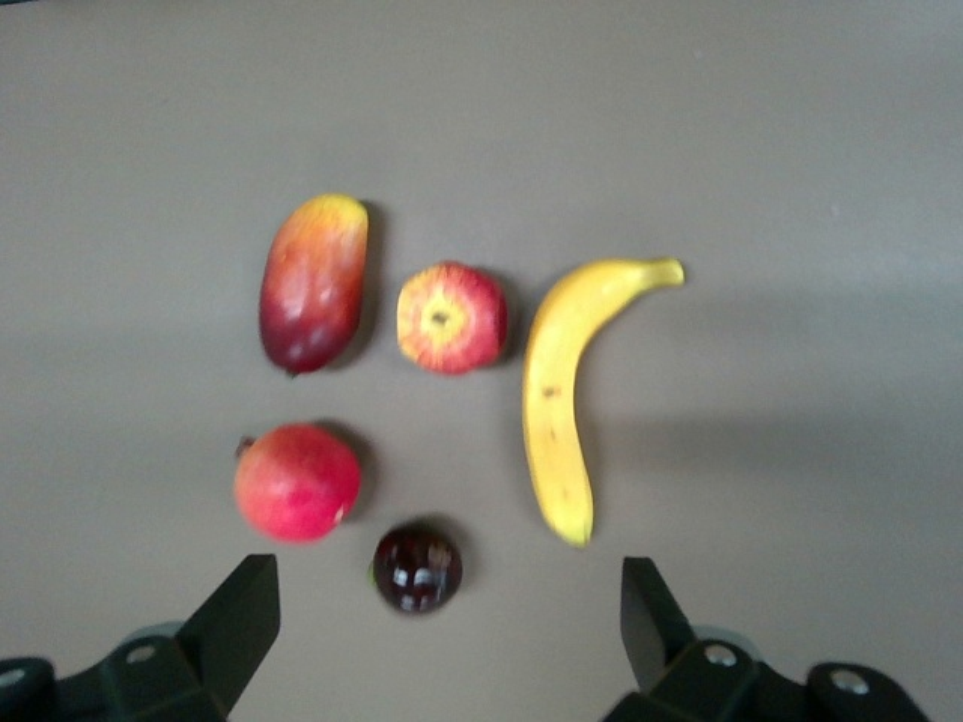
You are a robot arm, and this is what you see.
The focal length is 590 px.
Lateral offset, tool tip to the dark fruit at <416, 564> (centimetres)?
3.5 cm left or so.
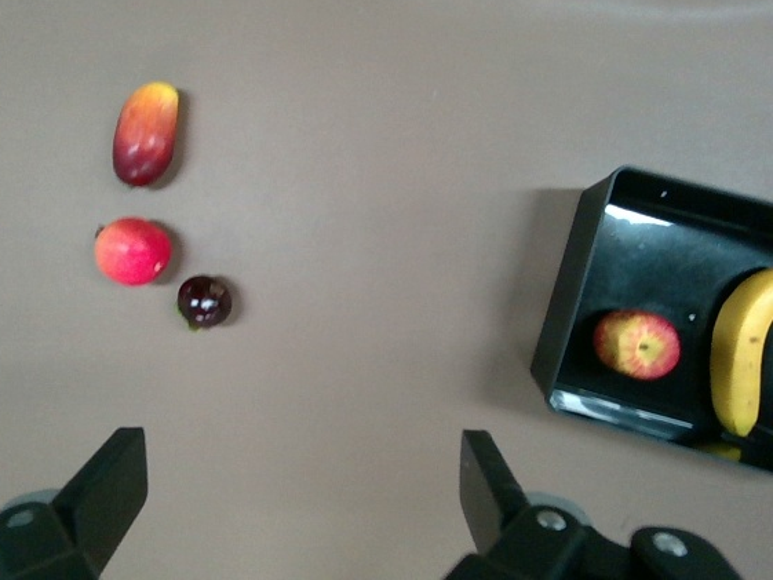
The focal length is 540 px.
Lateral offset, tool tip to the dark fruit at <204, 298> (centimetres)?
13.5 cm left or so.
